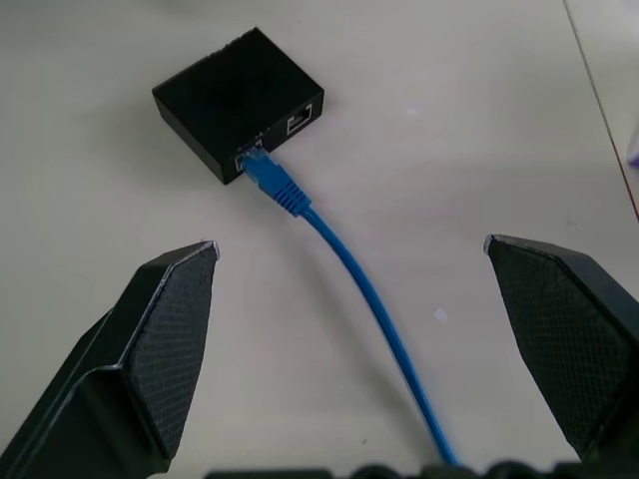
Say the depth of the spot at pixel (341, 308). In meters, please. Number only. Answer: 0.175
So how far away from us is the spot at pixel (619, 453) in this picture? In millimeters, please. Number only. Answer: 60
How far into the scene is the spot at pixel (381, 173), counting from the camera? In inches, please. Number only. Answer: 7.9
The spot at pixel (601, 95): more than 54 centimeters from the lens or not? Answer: No
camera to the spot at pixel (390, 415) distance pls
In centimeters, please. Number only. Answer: 16.1
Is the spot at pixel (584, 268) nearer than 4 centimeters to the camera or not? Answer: No
